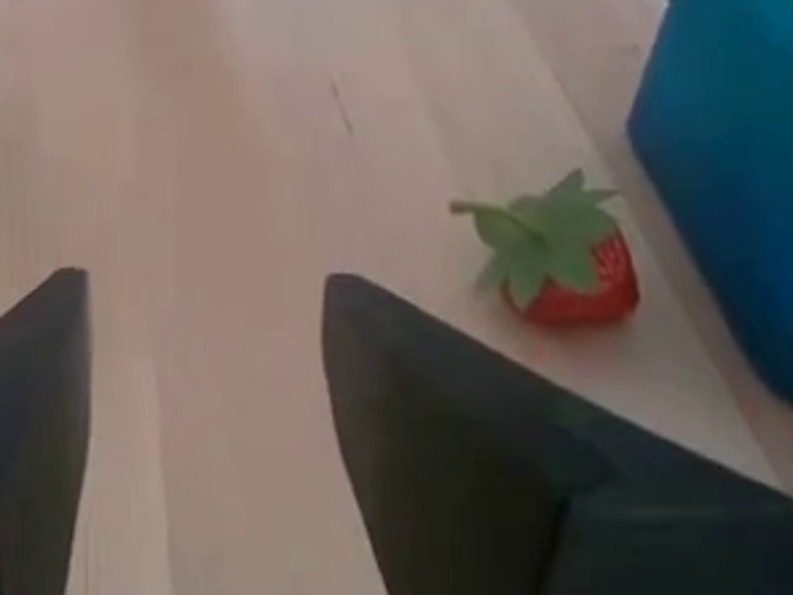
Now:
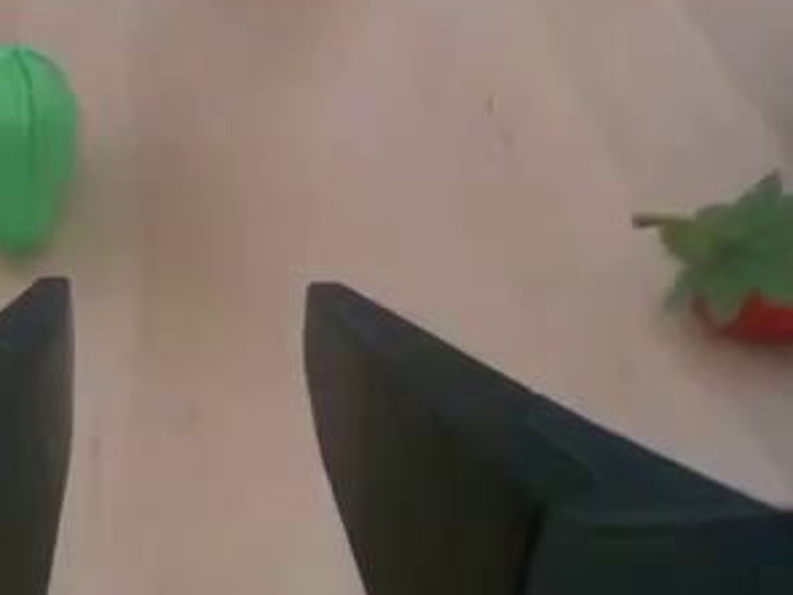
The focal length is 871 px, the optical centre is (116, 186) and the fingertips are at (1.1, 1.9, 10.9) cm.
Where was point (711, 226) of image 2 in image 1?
[520, 216]
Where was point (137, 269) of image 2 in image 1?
out of view
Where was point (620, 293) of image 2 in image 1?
[436, 274]
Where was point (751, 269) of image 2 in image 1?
[550, 256]
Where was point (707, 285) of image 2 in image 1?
[511, 270]
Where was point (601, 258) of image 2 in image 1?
[421, 242]
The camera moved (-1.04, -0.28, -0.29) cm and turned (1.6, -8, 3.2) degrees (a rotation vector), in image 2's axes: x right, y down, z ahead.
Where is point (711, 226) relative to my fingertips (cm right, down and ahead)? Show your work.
In image 1: (520, 216)
Lens distortion: small, but there's too little parallax to triangulate reliably
Depth by eye ≈ 20.8 cm
Right of the camera ≈ 14.4 cm
Down from the camera ≈ 1.0 cm
Offset = (right, down, depth) - fingertips = (14.4, 1.0, 20.8) - (1.1, 1.9, 10.9) = (13.3, -0.9, 9.9) cm
Would the fingertips close on that exact spot? no
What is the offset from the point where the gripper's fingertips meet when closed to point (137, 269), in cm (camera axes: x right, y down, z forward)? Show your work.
In image 1: out of view, so can't triangulate
Depth by eye ≈ 25.5 cm
Right of the camera = (x - centre x) · depth / focal length = (137 - 116) · 25.5 / 871 = 0.6 cm
Down from the camera = (y - centre y) · depth / focal length = (269 - 186) · 25.5 / 871 = 2.4 cm
Offset = (right, down, depth) - fingertips = (0.6, 2.4, 25.5) - (1.1, 1.9, 10.9) = (-0.5, 0.5, 14.6) cm
Would the fingertips close on that exact spot? no
